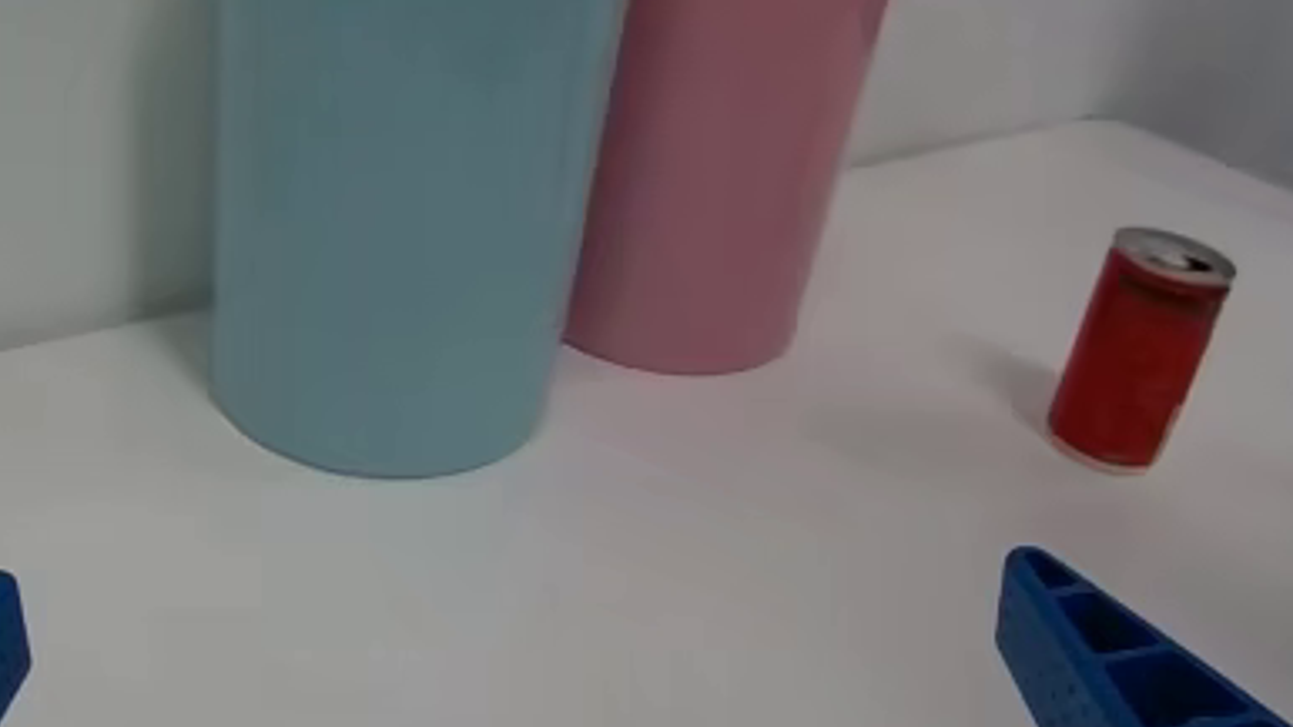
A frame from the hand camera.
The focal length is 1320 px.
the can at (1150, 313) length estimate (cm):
10.9
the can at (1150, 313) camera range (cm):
56.1
